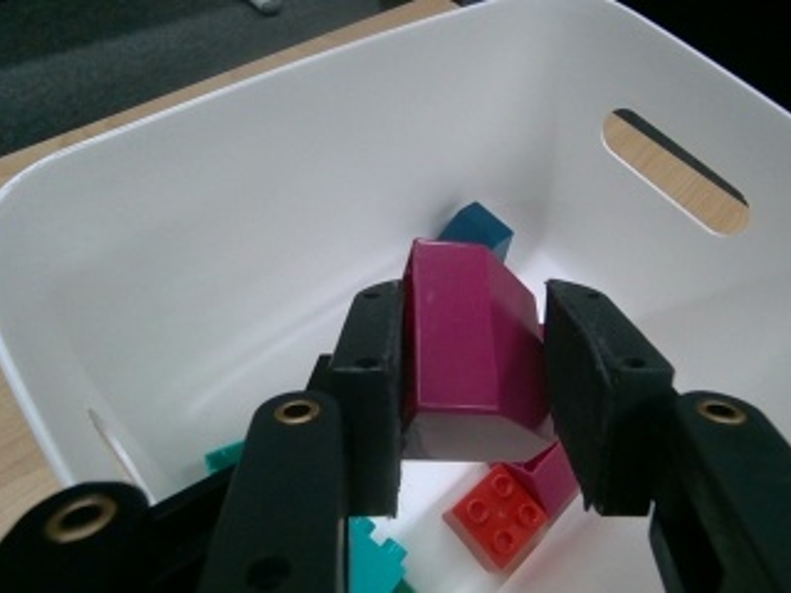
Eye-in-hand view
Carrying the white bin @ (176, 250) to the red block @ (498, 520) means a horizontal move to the right in the frame.
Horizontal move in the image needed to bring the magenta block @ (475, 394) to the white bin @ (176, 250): left.
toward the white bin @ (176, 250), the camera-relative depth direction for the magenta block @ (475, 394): farther
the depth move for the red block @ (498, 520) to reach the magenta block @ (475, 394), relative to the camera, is closer
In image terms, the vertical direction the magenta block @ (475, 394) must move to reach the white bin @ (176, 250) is up.
